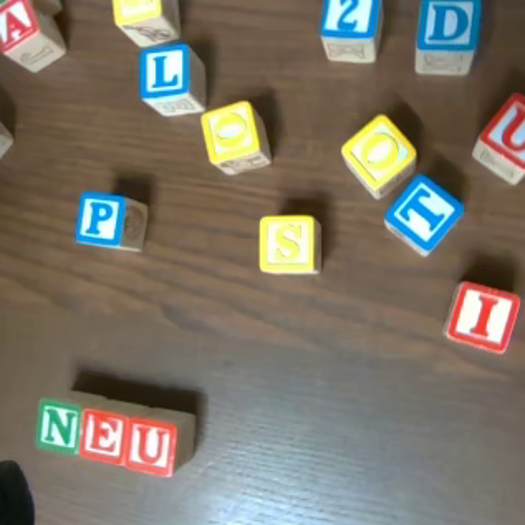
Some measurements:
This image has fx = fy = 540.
The physical width of the yellow-topped cube at pixel 378,149 comes out to 32 millimeters.
The yellow-topped cube at pixel 378,149 and the block at pixel 517,138 sit about 69 millimeters from each other.
